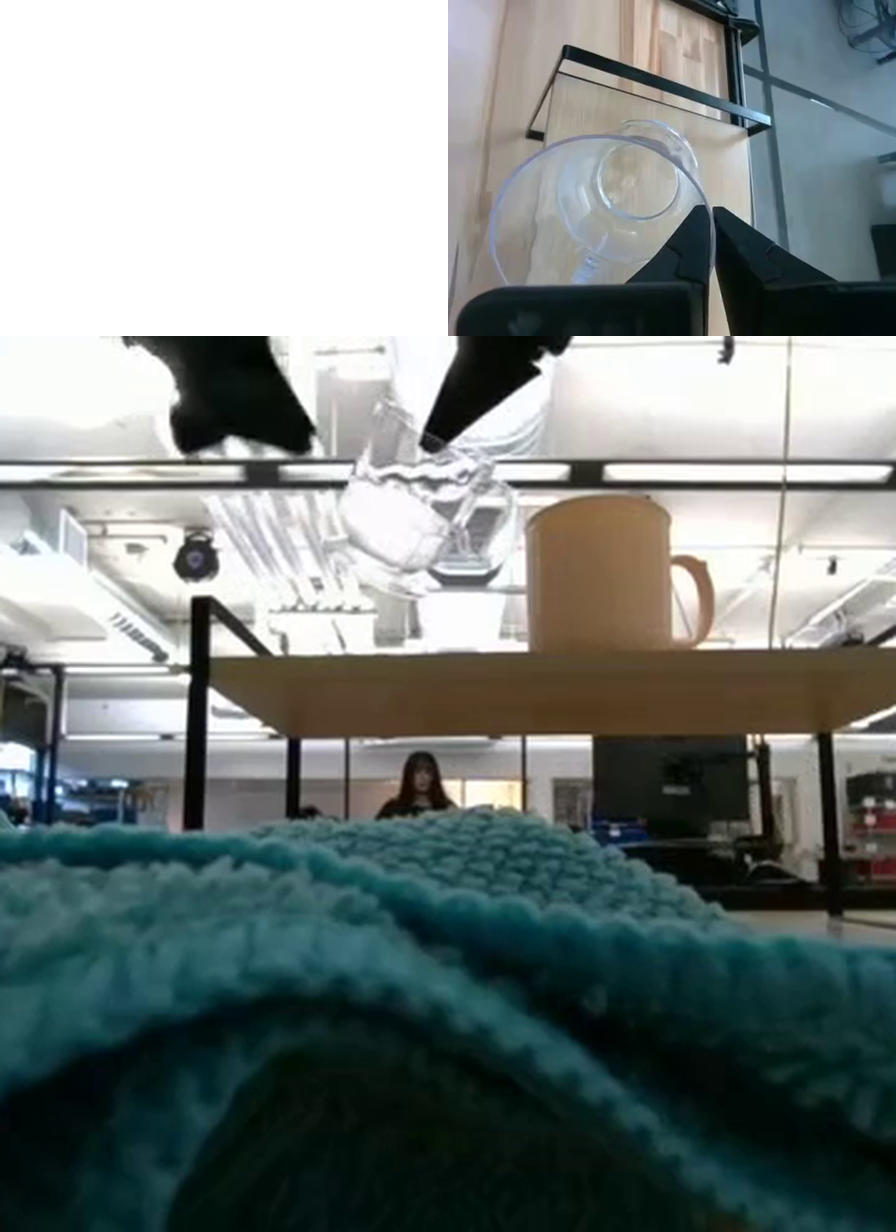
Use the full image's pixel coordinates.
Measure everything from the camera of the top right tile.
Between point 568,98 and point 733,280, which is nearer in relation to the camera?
point 733,280

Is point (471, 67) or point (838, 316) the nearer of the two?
point (838, 316)

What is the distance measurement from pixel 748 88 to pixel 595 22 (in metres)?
1.626

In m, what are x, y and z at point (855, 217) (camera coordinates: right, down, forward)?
(1.361, 0.364, 2.177)

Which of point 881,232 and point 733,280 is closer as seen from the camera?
point 733,280

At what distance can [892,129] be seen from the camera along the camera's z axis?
9.498ft

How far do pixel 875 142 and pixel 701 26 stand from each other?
272.6 cm

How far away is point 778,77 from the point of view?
2.105 meters

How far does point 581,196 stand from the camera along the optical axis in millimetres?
149

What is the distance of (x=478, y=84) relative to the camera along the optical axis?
1.110ft

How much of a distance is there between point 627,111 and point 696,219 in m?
0.181

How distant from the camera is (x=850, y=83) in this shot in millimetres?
2645

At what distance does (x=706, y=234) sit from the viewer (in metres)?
0.082

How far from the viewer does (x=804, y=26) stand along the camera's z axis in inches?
97.29

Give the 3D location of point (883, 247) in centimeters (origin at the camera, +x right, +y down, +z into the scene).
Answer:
(155.4, 58.7, 214.0)

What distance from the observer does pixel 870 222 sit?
2253 millimetres

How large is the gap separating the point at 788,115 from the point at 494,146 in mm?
2033
